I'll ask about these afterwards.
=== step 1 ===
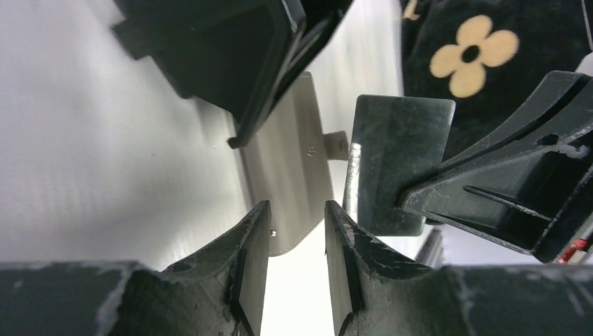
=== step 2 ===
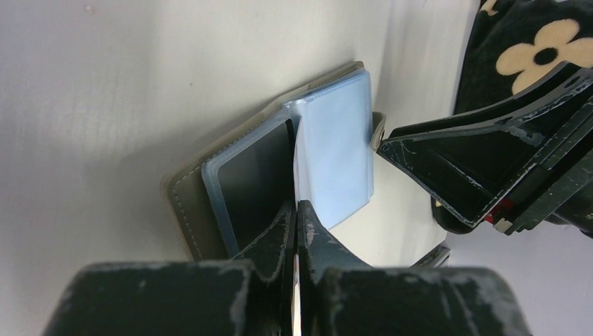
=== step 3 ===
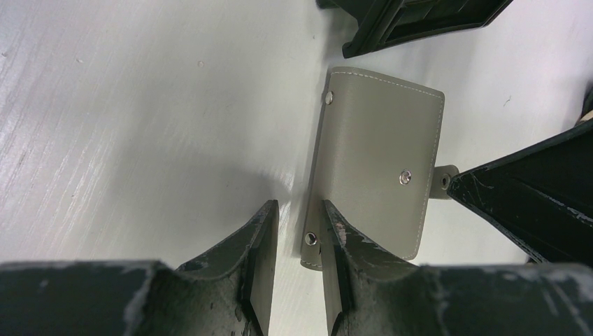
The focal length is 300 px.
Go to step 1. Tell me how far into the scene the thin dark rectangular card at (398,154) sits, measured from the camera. ~164 mm
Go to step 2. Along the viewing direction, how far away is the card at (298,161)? ~154 mm
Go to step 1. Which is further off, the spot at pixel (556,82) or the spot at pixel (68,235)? The spot at pixel (556,82)
